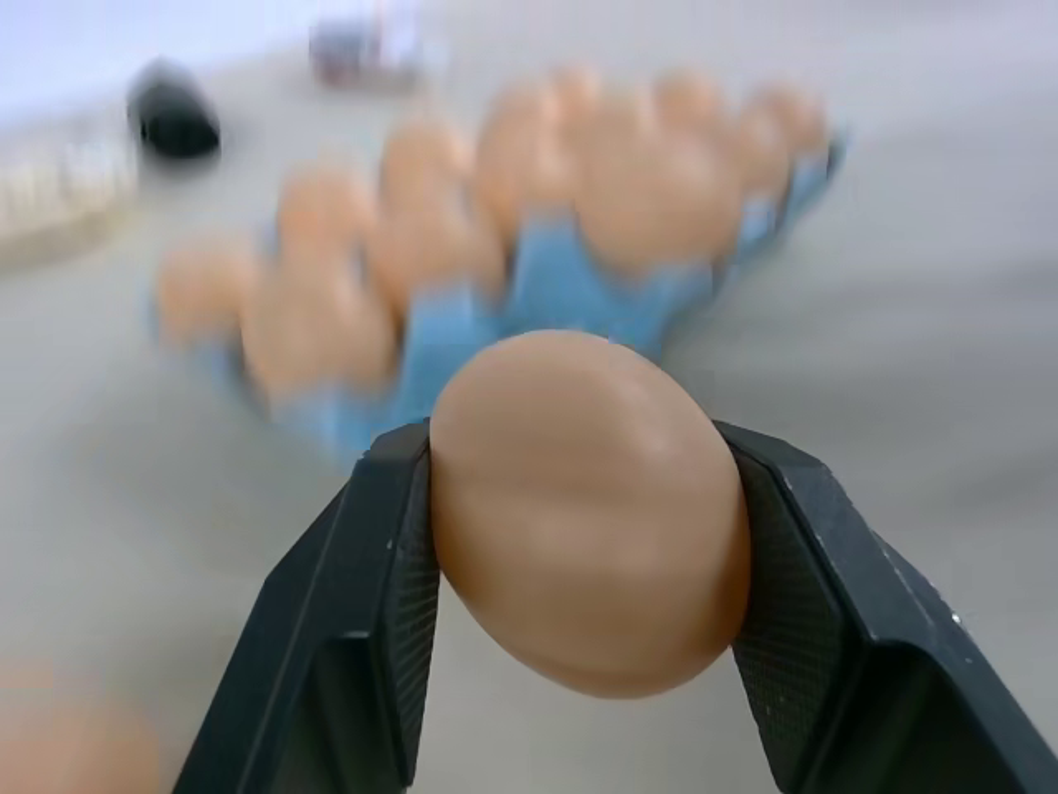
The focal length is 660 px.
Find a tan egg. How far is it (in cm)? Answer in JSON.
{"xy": [592, 533], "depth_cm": 7.5}
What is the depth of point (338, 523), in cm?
6.9
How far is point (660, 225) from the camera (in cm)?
19.4
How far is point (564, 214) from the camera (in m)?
0.206
